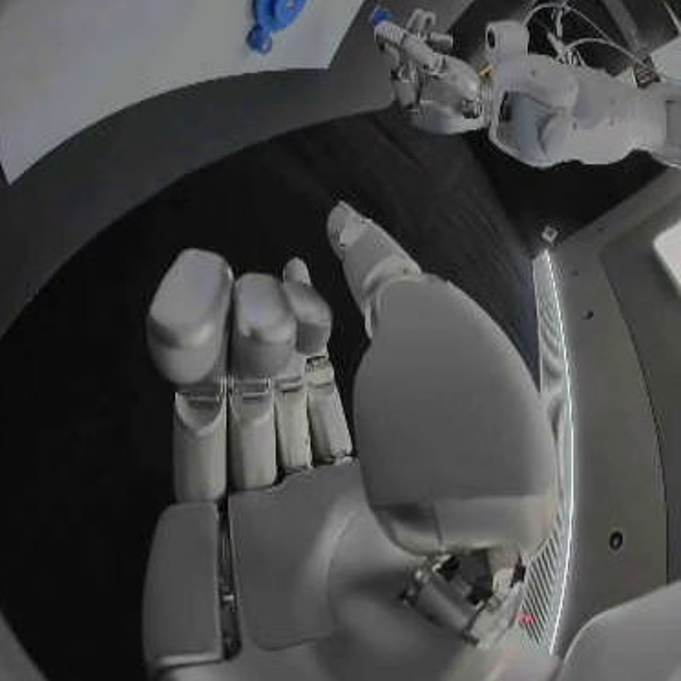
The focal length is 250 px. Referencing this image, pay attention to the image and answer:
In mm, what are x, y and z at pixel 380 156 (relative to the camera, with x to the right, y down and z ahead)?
(200, -751, 1103)

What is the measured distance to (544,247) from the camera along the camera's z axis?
2.225m

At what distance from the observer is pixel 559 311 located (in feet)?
5.615

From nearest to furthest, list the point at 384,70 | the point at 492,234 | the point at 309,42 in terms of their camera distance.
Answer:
the point at 309,42
the point at 384,70
the point at 492,234

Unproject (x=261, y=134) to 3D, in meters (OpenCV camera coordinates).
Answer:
(-0.123, -0.250, 0.314)

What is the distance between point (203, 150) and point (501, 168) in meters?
2.785

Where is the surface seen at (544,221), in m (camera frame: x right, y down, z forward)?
(2.333, -1.053, 2.081)

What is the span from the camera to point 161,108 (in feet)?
0.488

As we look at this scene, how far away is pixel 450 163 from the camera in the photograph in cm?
153.1

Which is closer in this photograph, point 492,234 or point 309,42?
point 309,42

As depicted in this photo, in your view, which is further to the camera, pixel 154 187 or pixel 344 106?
pixel 344 106

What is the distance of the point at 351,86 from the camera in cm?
38.1

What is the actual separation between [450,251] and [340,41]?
1223 mm

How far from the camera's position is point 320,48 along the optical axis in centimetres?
23.2

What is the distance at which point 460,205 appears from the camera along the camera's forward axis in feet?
4.880

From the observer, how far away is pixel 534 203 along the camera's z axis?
2.028 m

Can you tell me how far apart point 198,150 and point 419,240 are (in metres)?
1.099

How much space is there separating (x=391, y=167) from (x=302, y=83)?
100.9cm

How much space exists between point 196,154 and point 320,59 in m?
0.198

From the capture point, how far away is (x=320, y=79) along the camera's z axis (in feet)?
0.981

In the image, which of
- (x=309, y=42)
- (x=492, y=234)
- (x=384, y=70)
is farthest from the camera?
(x=492, y=234)

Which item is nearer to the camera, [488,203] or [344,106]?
[344,106]

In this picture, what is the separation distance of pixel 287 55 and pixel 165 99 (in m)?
0.149
